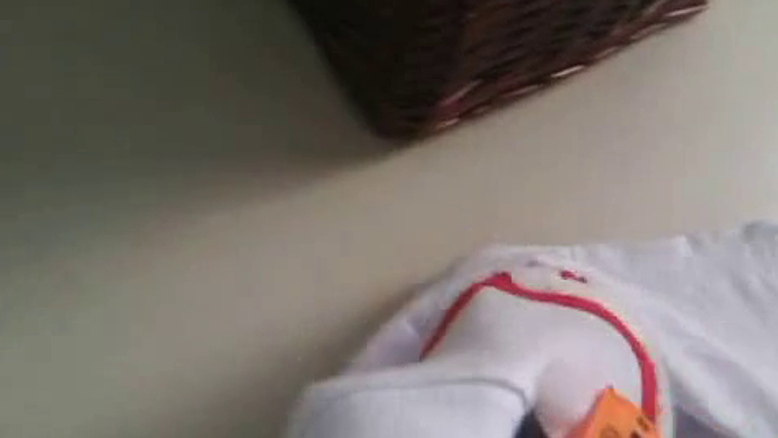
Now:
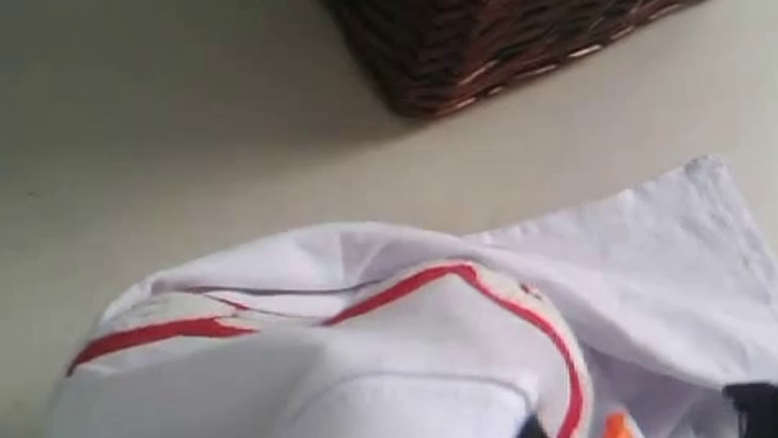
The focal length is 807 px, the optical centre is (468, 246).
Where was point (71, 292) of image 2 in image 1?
[42, 322]
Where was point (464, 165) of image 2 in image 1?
[447, 187]
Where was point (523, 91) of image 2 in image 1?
[506, 112]
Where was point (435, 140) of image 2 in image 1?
[416, 162]
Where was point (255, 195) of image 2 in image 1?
[233, 220]
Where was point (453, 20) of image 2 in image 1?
[433, 42]
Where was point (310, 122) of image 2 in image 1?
[289, 145]
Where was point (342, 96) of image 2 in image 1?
[322, 118]
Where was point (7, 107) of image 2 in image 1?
out of view
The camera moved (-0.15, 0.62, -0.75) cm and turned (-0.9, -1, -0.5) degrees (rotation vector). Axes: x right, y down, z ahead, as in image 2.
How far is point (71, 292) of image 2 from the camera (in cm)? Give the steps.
In image 1: (42, 322)
Lens distortion: small
Without the rotation = (42, 322) rotated by (0.9, 1, 0.5) degrees = (60, 305)
Disparity in y = 305 - 292 = 13 px
Pixels from centre = 305 - 246 = 59 px
Depth = (focal length * move down - pixels from centre * move ahead) / disparity = (807 * 0.62 - 59 * (-0.75)) / 13 = (500.34 - (-44.25)) / 13 = 544.59 / 13 = 41.9 cm
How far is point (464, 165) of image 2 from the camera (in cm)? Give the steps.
In image 1: (447, 187)
Lens distortion: small
Without the rotation = (447, 187) rotated by (0.9, 1, 0.5) degrees = (462, 174)
Disparity in y = 174 - 165 = 9 px, too small to triangulate
Depth: about 48.3 cm
